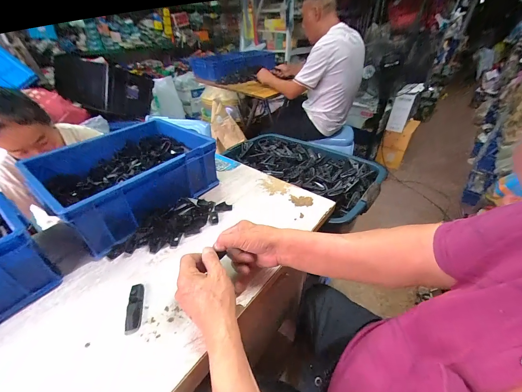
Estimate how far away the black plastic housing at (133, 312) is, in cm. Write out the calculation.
Opposite edges: (137, 284), (132, 333)
Real size ≈ 7.7 cm
Size in the image = √((137 − 132)² + (333 − 284)²) = 49 px
Focal length ≈ 230 px
Distance = focal length × real size ÷ size in the image = 230 × 7.7 ÷ 49 = 36.1 cm
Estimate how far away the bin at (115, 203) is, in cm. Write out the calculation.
Opposite edges: (35, 197), (214, 140)
Real size ≈ 45.7 cm
Size in the image = √((214 − 35)² + (197 − 140)²) = 188 px
Distance = focal length × real size ÷ size in the image = 230 × 45.7 ÷ 188 = 55.9 cm
